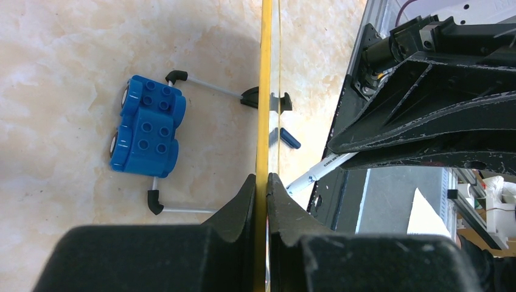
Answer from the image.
Tip to tip, the blue block at pixel column 145, row 150 measures about 9.1 centimetres.
For the blue block at pixel column 145, row 150, the width is 4.9 centimetres.
The blue block at pixel column 145, row 150 lies at roughly 23.1 centimetres from the camera.
